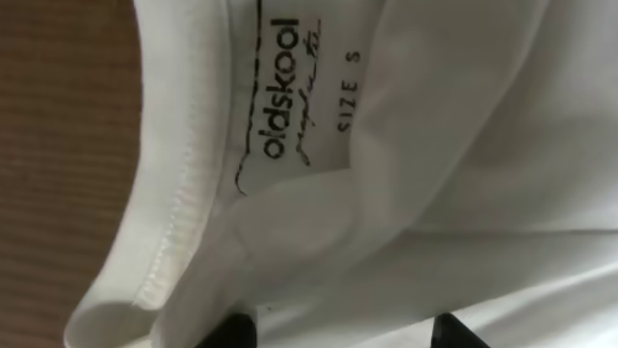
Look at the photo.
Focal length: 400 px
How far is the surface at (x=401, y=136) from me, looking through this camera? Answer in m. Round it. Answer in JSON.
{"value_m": 0.09}
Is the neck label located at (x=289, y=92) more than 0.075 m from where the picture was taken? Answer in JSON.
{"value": true}
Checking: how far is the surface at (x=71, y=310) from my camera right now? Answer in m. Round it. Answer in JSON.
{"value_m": 0.12}
